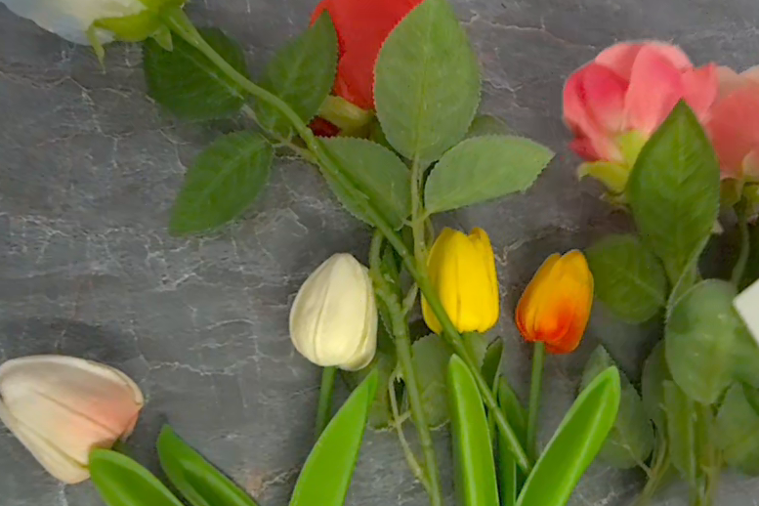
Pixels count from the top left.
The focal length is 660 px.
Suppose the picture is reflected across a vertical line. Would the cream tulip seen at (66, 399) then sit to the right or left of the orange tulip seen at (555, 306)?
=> Right
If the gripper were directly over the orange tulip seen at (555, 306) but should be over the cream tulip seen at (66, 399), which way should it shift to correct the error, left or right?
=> Left
